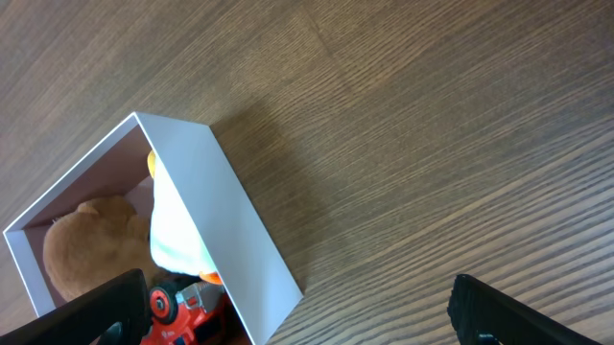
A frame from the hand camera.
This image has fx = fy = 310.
Can you tell me the distance from the gripper's fingers to the brown plush near <97, 241>?
(A) 41.8 centimeters
(B) 65.3 centimeters
(C) 102.0 centimeters
(D) 26.8 centimeters

(D)

